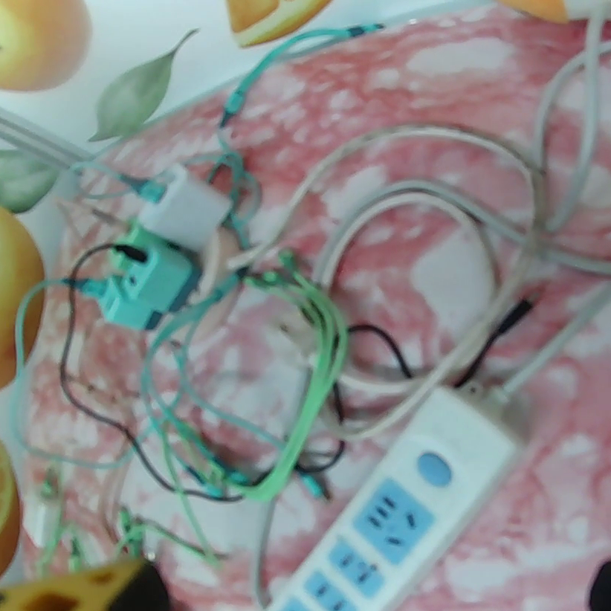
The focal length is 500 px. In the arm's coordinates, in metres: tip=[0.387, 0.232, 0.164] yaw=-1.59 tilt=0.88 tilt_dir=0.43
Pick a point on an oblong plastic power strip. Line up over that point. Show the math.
Oblong plastic power strip: at (394, 519)
Going straight down, the gripper lands at: (537, 539)
Error right in the image: about -0.064 m
Error up in the image: about 0.014 m
Image right, in the arm's axes = (cos(yaw), sin(yaw)) = (cos(-1.59), sin(-1.59)) = (-0.019, -1.000)
Image up, in the arm's axes = (-sin(yaw), cos(yaw)) = (1.000, -0.019)
Move = error right * image right + error up * image up = -0.064 * (-0.019, -1.000) + 0.014 * (1.000, -0.019) = (0.015, 0.064) m
New position = tip + move = (0.387, 0.232) + (0.015, 0.064) = (0.402, 0.296) m
Distance to move = sqrt(0.015^2 + 0.064^2) = 0.066 m
Lined up before the move (within 0.02 m)? 0.066 >= 0.02, so no
